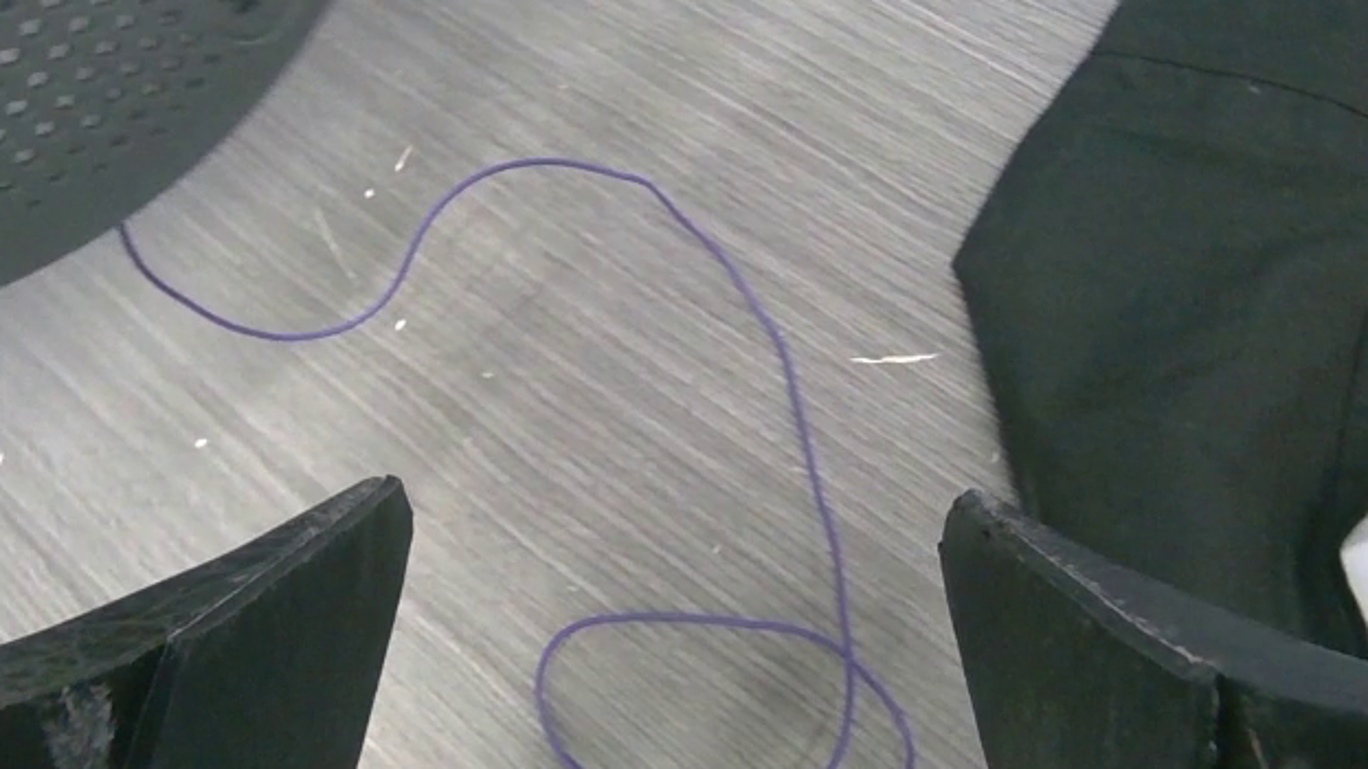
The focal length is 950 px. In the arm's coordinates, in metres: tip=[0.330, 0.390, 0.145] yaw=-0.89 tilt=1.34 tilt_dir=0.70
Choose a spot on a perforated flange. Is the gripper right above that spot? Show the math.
Perforated flange: at (45, 12)
Going straight down, the gripper lands at: (719, 665)
Gap right in the image ≈ -0.074 m
Gap up in the image ≈ 0.047 m
Image right, in the arm's axes = (cos(yaw), sin(yaw)) = (cos(-0.89), sin(-0.89)) = (0.629, -0.777)
Image up, in the arm's axes = (-sin(yaw), cos(yaw)) = (0.777, 0.629)
Move = gap right · image right + gap up · image up = -0.074 · (0.629, -0.777) + 0.047 · (0.777, 0.629) = (-0.010, 0.087) m
New position = tip + move = (0.330, 0.390) + (-0.010, 0.087) = (0.320, 0.477) m
Distance to move = √((-0.010)² + 0.087²) = 0.088 m
Lined up (within 0.02 m)? 0.088 ≥ 0.02, so no
